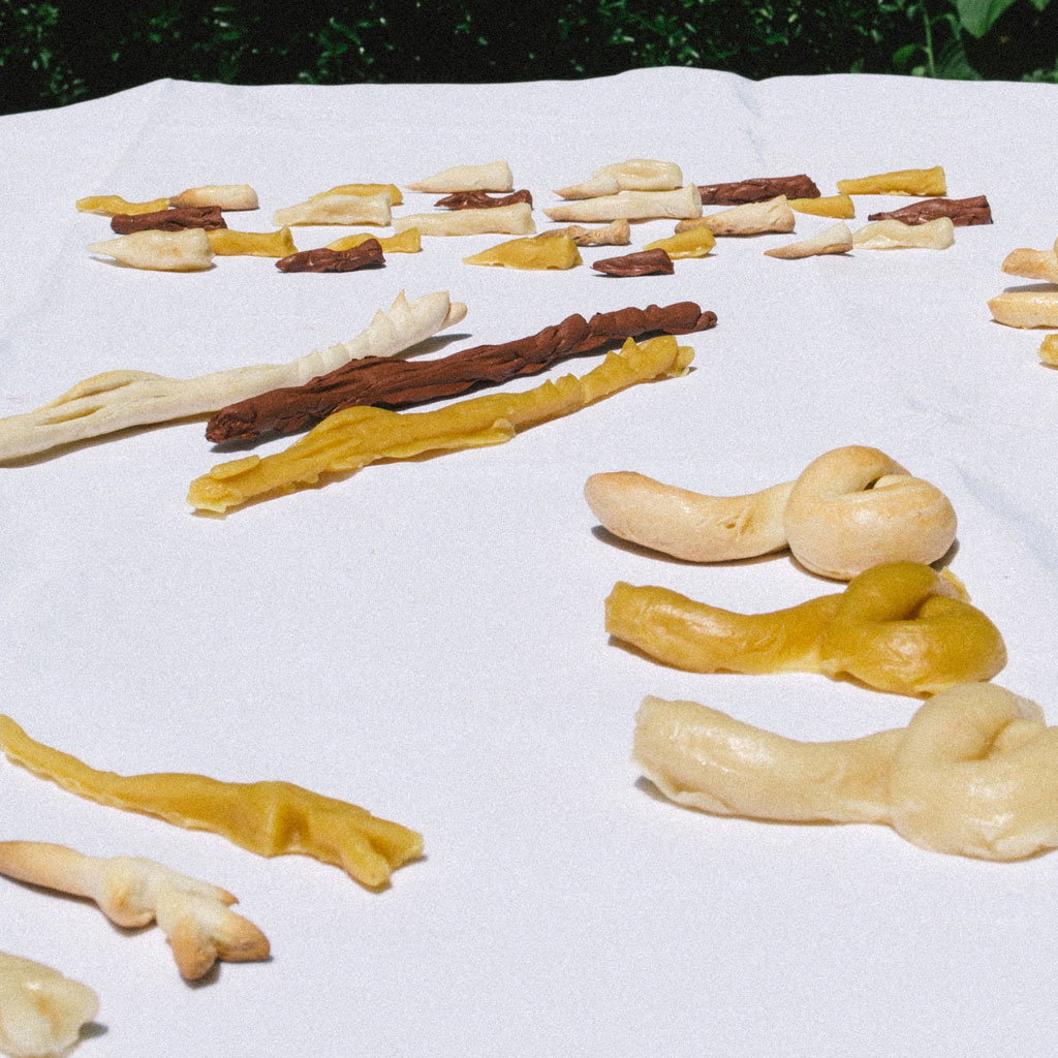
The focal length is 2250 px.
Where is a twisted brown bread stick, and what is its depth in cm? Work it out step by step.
Position in the image: (446, 371)
Edge pixels: (207, 429), (715, 313)
Size in pixels = √((715 - 207)² + (429 - 313)²) = 521 px
Actual size ≈ 26.1 cm
Distance from the camera = focal length · actual size / size in pixels = 2250 · 26.1 / 521 = 112.7 cm
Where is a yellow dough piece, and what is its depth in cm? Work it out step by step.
Position in the image: (430, 429)
Edge pixels: (186, 495), (690, 354)
Size in pixels = √((690 - 186)² + (495 - 354)²) = 523 px
Actual size ≈ 24.6 cm
Distance from the camera = focal length · actual size / size in pixels = 2250 · 24.6 / 523 = 105.8 cm
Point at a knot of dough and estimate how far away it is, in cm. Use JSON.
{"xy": [889, 774], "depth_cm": 79.5}
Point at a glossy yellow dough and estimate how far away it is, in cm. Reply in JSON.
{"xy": [231, 809], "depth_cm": 79.1}
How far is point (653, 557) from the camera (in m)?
0.97
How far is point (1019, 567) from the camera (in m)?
0.95
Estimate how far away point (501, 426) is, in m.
1.08
